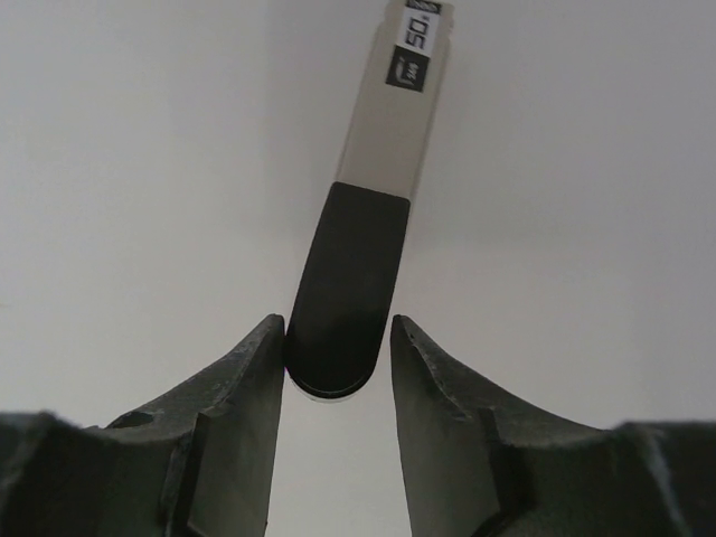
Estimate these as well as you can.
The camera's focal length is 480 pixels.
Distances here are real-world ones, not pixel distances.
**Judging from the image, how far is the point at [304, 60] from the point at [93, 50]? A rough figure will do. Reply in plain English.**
Straight-line distance, the point at [304, 60] to the point at [93, 50]: 95 mm.

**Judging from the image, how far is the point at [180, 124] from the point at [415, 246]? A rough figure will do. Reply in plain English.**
Straight-line distance, the point at [180, 124] to the point at [415, 246]: 115 mm.

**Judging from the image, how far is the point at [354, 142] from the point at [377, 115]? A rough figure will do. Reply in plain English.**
Straight-line distance, the point at [354, 142] to the point at [377, 115]: 12 mm.

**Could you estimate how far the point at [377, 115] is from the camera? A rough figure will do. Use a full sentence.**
Measured from the camera, the point at [377, 115] is 158 mm away.

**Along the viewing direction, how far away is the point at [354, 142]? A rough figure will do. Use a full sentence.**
The camera sees the point at [354, 142] at a depth of 157 mm.

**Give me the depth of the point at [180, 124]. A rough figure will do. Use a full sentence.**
Seen from the camera, the point at [180, 124] lies at a depth of 208 mm.

